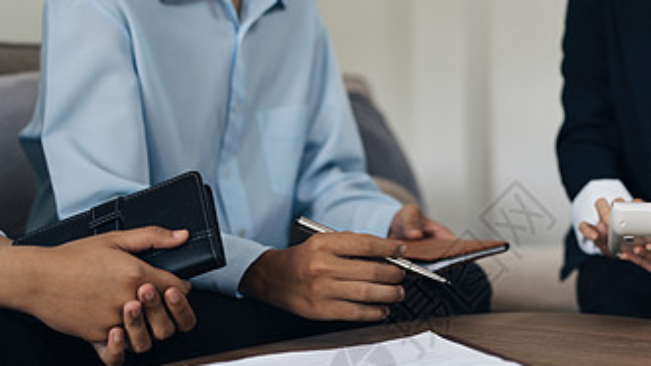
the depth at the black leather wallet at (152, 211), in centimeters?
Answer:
The black leather wallet at (152, 211) sits about 87.4 cm away.
